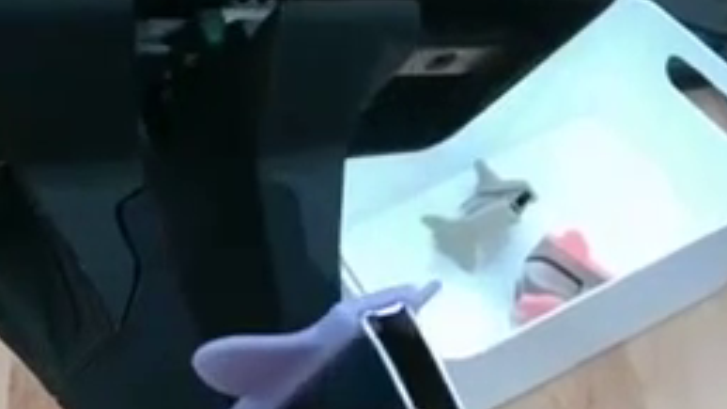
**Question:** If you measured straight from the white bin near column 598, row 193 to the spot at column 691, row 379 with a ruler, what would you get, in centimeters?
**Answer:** 10.5 centimeters

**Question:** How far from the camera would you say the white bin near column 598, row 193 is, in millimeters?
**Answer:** 493 millimeters

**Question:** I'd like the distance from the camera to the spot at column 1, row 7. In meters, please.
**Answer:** 0.106 meters

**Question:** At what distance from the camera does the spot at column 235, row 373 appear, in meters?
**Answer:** 0.117 meters

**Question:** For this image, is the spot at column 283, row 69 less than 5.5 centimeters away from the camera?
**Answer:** no

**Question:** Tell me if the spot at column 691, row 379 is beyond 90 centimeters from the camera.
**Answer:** no

